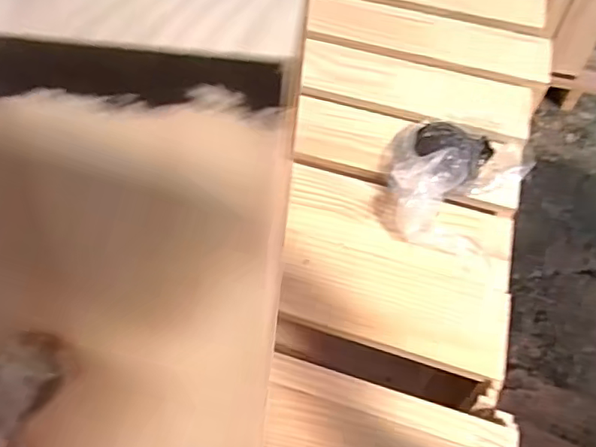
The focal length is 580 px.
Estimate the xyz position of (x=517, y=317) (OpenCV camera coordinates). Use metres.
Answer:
(0.559, 0.238, 1.544)

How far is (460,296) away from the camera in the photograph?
61.9 centimetres

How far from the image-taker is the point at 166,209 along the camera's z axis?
6.73 inches

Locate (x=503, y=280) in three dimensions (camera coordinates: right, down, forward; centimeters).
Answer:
(21.1, 5.8, 62.1)

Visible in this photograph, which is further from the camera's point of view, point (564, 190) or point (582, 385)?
point (564, 190)

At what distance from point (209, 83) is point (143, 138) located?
0.082ft

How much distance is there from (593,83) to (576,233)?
0.468 meters

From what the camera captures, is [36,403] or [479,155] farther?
[479,155]

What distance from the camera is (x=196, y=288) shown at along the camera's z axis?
19.9 centimetres

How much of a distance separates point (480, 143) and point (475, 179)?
0.146 feet

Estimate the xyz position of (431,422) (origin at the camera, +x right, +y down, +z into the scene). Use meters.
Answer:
(0.119, 0.179, 0.543)

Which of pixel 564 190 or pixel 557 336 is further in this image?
pixel 564 190

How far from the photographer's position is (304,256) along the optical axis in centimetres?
62.4

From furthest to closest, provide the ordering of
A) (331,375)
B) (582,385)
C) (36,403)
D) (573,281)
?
1. (573,281)
2. (582,385)
3. (331,375)
4. (36,403)

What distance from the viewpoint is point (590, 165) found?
1872 mm

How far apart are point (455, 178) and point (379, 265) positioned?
124mm

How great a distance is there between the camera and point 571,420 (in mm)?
1412

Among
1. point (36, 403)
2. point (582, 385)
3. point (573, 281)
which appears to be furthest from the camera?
point (573, 281)

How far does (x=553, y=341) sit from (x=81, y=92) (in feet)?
5.085

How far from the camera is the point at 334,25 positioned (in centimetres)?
84.2

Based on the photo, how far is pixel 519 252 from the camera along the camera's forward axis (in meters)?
1.681

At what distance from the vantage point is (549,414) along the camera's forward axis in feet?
4.627

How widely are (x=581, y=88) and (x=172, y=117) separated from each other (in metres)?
1.970
